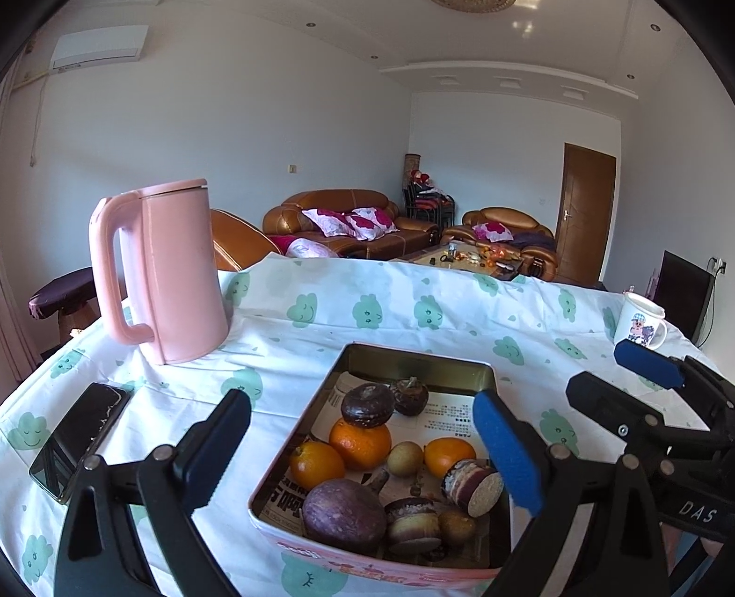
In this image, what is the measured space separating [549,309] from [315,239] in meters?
2.072

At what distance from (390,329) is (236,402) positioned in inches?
12.68

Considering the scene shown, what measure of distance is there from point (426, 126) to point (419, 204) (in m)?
1.532

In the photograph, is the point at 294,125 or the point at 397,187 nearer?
the point at 294,125

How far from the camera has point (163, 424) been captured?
193mm

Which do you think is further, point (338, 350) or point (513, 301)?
point (513, 301)

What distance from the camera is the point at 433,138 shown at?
4160 mm

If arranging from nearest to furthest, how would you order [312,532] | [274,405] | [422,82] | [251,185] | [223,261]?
[312,532], [274,405], [223,261], [251,185], [422,82]

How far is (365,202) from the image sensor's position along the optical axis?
337.9 centimetres

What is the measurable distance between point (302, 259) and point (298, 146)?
9.120 feet

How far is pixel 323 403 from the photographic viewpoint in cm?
23.8

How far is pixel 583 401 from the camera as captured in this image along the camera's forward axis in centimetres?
9.7

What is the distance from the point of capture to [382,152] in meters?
3.882

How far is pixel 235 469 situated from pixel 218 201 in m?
2.504

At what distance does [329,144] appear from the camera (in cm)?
302.6

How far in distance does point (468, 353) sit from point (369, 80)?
13.899 feet

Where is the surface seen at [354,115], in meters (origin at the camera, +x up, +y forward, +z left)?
(2.416, 3.209, 0.150)

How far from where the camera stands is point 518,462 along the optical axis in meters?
0.067

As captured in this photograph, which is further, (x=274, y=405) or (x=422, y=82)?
(x=422, y=82)

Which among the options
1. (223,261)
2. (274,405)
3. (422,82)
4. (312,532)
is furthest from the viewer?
(422,82)

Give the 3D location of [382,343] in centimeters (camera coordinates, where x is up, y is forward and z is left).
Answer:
(-5.9, 37.0, -1.9)

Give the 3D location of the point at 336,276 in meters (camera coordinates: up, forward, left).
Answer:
(0.034, 0.450, 0.049)

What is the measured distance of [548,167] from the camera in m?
3.320
